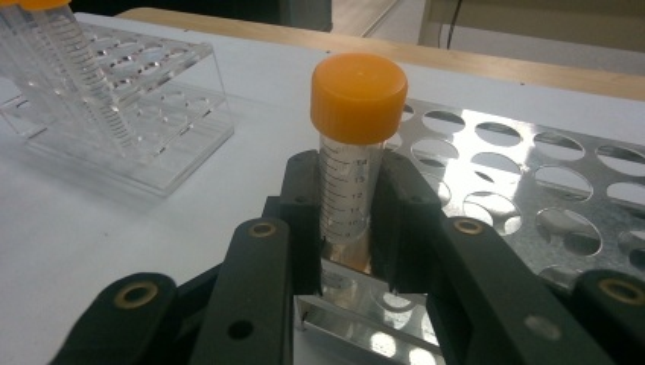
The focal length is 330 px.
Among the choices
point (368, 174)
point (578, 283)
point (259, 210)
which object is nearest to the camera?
point (578, 283)

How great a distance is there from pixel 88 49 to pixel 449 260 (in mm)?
211

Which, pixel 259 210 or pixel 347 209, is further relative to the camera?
pixel 259 210

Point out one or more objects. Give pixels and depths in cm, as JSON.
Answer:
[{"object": "orange-capped tube", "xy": [353, 152], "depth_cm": 7.5}, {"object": "metal rack", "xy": [534, 189], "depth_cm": 11.7}]

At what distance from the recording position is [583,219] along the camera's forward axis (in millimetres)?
108

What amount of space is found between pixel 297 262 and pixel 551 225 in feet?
0.277

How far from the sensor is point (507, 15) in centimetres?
121.4

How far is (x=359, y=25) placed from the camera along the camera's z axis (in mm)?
2242

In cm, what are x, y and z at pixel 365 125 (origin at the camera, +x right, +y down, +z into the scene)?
(0.9, -1.2, 6.7)

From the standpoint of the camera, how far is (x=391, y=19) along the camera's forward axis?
2.321 metres

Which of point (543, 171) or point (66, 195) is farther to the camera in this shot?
point (66, 195)

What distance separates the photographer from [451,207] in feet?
0.356

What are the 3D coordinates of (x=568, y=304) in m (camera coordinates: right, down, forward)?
(0.048, 0.023, 0.063)

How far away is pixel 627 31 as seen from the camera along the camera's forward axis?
43.12 inches

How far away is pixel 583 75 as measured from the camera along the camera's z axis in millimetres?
356

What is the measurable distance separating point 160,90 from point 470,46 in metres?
1.395

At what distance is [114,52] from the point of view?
0.218 m

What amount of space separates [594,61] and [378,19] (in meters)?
1.304
